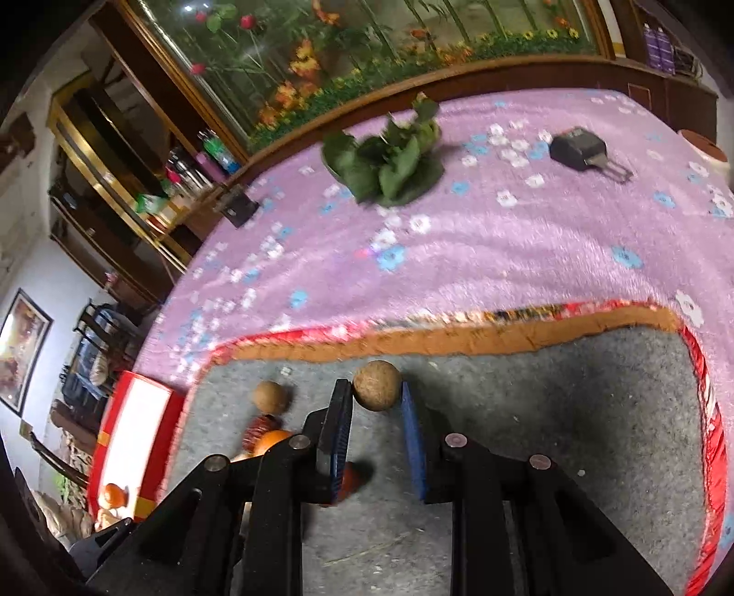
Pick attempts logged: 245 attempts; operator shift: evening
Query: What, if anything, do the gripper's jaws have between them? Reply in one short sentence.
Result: The gripper has a small round brown ball-like object between the tips of its jaws.
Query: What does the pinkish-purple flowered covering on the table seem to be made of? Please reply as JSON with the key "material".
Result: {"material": "fabric"}
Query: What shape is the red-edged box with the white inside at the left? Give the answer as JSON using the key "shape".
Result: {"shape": "rectangular"}
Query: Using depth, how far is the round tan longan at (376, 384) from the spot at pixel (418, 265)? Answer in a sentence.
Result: The straight-line distance between the round tan longan at (376, 384) and the spot at pixel (418, 265) is 10.9cm.
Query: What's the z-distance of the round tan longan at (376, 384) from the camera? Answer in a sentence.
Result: Along the camera's viewing axis, the round tan longan at (376, 384) is 11.4cm out.
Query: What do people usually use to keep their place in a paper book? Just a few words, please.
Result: A bookmark
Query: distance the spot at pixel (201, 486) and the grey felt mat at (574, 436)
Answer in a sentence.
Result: From the spot at pixel (201, 486) to the grey felt mat at (574, 436) it is 13.9cm.
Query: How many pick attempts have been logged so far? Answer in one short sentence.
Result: So far, 245 attempts have been logged.
